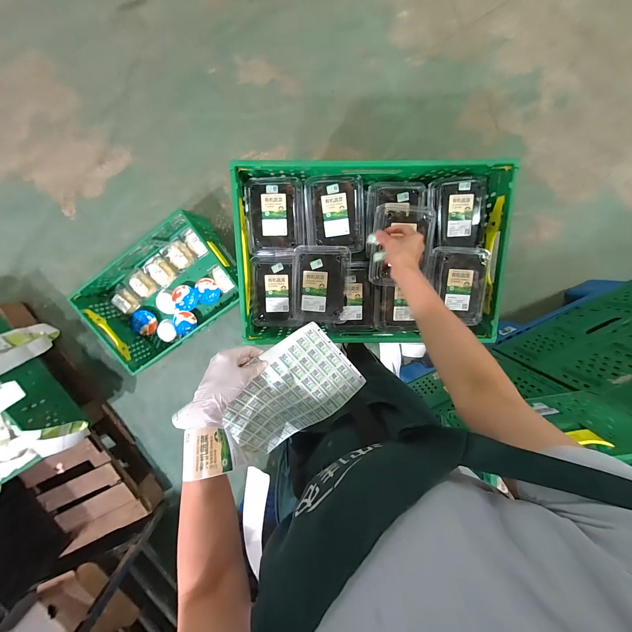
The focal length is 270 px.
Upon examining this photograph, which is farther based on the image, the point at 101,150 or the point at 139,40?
the point at 101,150

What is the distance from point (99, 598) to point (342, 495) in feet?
4.758

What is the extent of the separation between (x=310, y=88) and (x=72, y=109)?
99.4 cm

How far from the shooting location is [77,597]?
3.917 feet

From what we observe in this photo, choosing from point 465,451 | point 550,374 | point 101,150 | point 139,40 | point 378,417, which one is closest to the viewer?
point 465,451

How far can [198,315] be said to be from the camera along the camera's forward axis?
1221 mm

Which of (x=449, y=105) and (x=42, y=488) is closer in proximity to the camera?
(x=449, y=105)

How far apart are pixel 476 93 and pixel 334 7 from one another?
628 millimetres

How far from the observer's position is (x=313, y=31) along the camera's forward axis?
1.042 m

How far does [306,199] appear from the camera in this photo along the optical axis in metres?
0.620

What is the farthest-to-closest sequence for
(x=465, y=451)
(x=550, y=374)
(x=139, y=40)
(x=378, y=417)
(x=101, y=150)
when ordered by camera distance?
(x=101, y=150) > (x=139, y=40) > (x=550, y=374) > (x=378, y=417) > (x=465, y=451)

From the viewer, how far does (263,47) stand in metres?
1.041

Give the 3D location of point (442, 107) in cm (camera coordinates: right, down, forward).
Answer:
(49.2, -81.1, 103.7)

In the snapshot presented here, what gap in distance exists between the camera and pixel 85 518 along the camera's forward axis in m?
1.297

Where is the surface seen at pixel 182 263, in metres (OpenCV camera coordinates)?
(-0.576, -0.225, 1.150)

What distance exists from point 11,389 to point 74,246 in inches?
24.50

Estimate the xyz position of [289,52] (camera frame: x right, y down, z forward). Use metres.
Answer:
(-0.106, -1.052, 1.066)

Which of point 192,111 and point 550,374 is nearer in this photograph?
point 550,374

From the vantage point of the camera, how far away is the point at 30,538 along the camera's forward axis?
1.190 meters

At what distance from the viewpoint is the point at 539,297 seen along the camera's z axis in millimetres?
1226

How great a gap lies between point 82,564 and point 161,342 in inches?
42.96

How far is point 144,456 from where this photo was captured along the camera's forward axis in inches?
52.26

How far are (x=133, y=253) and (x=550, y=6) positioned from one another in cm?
179.8
